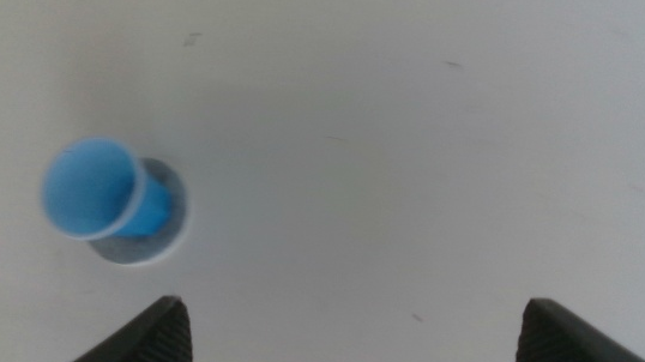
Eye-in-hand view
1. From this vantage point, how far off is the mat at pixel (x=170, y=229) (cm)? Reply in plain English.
Seen from the camera, the mat at pixel (x=170, y=229) lies at a depth of 42.8 cm.
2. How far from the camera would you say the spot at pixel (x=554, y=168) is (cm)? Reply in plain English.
The camera sees the spot at pixel (x=554, y=168) at a depth of 40.9 cm.
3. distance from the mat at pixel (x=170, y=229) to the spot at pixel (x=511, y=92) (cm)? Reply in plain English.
The distance from the mat at pixel (x=170, y=229) to the spot at pixel (x=511, y=92) is 28.9 cm.
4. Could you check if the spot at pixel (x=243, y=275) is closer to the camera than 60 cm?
yes
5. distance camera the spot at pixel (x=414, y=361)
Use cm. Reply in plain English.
Looking through the camera, the spot at pixel (x=414, y=361) is about 38.6 cm away.
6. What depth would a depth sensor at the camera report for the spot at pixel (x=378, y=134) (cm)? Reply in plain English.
The spot at pixel (x=378, y=134) has a depth from the camera of 43.3 cm.
